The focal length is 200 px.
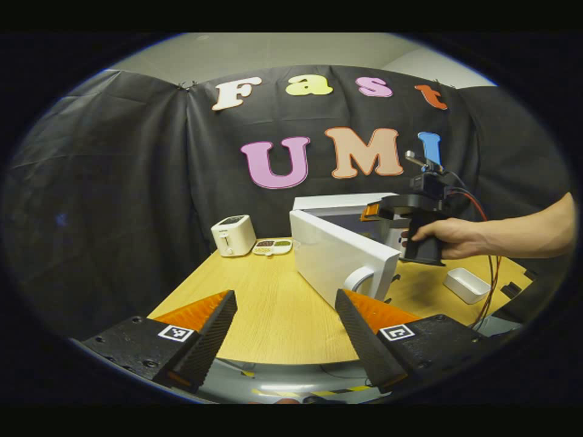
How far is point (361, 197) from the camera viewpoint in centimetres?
67.5

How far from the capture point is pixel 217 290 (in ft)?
1.65

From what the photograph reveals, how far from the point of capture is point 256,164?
840mm

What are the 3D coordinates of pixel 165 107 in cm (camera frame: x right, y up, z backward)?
(-61.1, 62.6, -64.5)

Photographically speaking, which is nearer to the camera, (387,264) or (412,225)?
(387,264)

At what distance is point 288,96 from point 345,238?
2.721ft

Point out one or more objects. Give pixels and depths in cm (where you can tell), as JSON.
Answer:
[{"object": "bench", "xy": [269, 309], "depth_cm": 41.2}, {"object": "small white toaster", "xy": [232, 235], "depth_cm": 68.5}, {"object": "shallow divided tray", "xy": [274, 246], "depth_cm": 80.2}, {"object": "black cloth wall", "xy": [129, 170], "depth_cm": 53.6}, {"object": "small white rectangular dish", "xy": [467, 284]}]

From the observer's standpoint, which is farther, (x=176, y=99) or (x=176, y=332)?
(x=176, y=99)

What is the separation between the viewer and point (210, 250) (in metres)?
0.94

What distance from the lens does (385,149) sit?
2.538 feet

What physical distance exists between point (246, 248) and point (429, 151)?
103.2cm

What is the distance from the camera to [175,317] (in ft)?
0.28

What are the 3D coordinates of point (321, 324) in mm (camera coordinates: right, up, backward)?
(65, -252, -348)

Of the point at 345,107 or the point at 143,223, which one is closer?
the point at 143,223

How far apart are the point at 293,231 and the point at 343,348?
0.35 meters

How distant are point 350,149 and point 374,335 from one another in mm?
847

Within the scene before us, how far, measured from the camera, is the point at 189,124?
0.78m

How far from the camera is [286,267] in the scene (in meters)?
0.63
